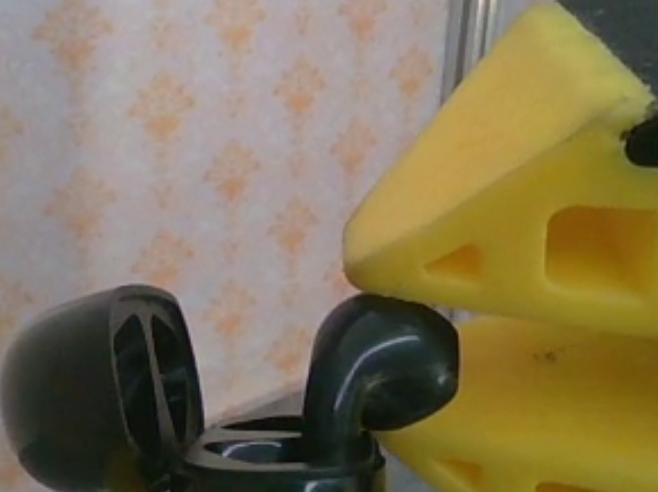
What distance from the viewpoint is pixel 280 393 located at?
85.1 centimetres

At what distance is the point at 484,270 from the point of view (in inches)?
3.68

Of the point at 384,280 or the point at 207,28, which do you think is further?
the point at 207,28

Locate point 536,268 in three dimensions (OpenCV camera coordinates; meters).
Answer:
(0.021, 0.002, 0.091)

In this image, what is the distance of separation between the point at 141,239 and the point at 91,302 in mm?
615

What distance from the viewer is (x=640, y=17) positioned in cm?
9.8

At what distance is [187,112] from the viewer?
0.681m

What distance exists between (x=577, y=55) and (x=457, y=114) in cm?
1.7

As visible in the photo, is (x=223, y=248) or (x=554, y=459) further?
(x=223, y=248)

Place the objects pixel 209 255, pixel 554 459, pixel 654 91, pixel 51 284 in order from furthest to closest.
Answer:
pixel 209 255 > pixel 51 284 > pixel 554 459 > pixel 654 91

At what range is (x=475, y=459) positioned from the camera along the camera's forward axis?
109 mm

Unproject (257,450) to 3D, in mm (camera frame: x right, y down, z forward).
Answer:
(-7, 20, 85)

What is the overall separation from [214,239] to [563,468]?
0.645 meters

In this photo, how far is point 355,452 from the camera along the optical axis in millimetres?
84

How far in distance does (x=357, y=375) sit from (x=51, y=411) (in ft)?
0.097

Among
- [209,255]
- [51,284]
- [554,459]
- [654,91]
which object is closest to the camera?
[654,91]

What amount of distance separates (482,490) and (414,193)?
0.039 metres

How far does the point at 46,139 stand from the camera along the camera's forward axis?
601 millimetres

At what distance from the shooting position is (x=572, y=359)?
12.1 centimetres

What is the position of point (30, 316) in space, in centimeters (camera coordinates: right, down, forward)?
(-21.6, 5.1, 63.1)

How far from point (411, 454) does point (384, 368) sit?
0.085 ft

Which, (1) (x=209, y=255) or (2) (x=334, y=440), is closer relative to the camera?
(2) (x=334, y=440)

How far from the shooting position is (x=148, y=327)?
8.6 cm
